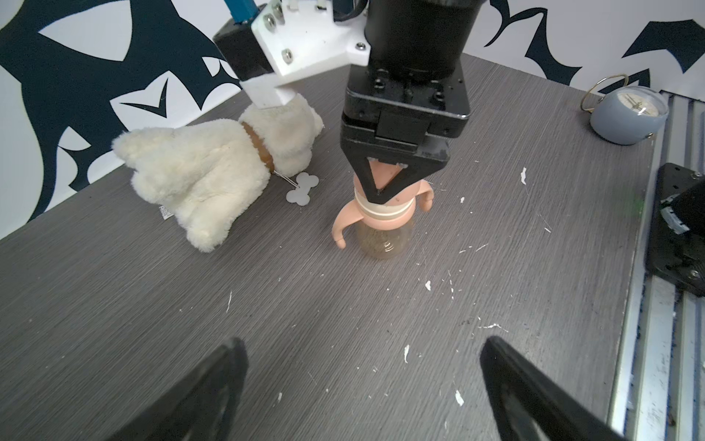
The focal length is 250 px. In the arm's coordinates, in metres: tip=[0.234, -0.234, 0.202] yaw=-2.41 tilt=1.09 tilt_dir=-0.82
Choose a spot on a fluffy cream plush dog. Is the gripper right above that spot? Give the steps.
Fluffy cream plush dog: pixel (198, 171)
Where the gripper would land: (367, 382)
Error right in the picture ≈ -0.185 m
Error up in the picture ≈ 0.183 m
Picture right, in the arm's axes = (cos(yaw), sin(yaw)) = (cos(-2.41), sin(-2.41)) = (-0.744, -0.668)
Picture up, in the arm's axes = (-sin(yaw), cos(yaw)) = (0.668, -0.744)
Move = error right × picture right + error up × picture up = -0.185 × (-0.744, -0.668) + 0.183 × (0.668, -0.744) = (0.260, -0.013) m
Target = tip + move = (0.234, -0.234) + (0.260, -0.013) = (0.494, -0.247) m
Distance to move = √(0.260² + (-0.013)²) = 0.260 m
Lined up (within 0.02 m)? 0.260 ≥ 0.02, so no
